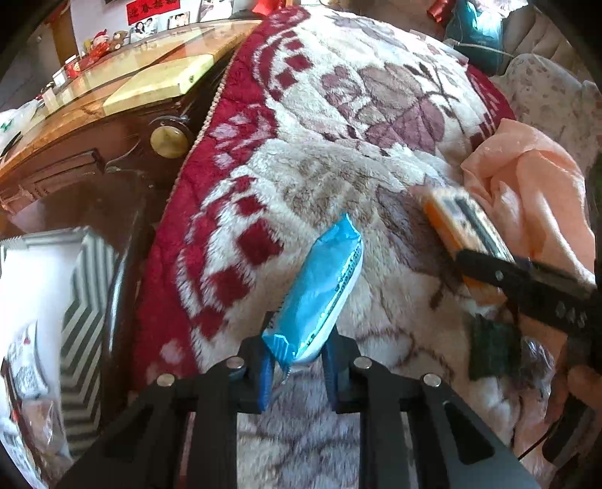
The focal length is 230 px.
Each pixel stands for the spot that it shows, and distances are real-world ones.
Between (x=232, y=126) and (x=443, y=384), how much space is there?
26.8 cm

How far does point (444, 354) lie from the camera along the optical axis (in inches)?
5.00

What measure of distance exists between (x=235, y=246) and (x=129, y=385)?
0.416ft

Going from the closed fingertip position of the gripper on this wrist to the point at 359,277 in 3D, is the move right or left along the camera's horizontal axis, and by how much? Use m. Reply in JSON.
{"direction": "right", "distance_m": 0.040}

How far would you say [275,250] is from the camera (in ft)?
0.482

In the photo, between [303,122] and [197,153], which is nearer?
[197,153]

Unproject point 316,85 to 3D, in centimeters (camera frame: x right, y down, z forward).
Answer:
(2.2, -20.0, 21.1)

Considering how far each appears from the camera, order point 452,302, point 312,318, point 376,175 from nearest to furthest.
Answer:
point 312,318, point 452,302, point 376,175

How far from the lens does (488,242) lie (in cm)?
12.9

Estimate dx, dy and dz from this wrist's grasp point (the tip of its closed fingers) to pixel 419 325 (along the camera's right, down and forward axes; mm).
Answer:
(81, 10, 4)

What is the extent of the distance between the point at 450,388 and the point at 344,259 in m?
0.069

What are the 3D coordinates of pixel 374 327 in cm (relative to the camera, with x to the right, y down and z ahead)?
(4.7, 4.2, 13.2)

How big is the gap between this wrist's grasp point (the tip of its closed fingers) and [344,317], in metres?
0.028

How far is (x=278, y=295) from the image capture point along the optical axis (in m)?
0.135

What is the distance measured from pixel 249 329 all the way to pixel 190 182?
0.136 meters

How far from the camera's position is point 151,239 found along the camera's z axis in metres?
0.159

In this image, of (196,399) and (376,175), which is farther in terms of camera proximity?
(376,175)

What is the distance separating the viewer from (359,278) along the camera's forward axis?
0.144m

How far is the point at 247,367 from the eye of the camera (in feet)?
0.252

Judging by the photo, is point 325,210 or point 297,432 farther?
point 325,210

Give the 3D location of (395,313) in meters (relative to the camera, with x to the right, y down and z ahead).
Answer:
(0.063, 0.035, 0.136)

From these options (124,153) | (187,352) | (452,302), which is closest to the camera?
(187,352)

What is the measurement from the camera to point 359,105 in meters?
0.222

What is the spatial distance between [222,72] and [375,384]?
553 millimetres

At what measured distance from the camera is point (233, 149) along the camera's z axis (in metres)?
0.188

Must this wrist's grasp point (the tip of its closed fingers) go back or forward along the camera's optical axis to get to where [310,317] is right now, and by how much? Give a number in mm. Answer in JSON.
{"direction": "back", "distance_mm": 43}

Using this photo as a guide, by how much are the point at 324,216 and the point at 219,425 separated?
0.140 metres
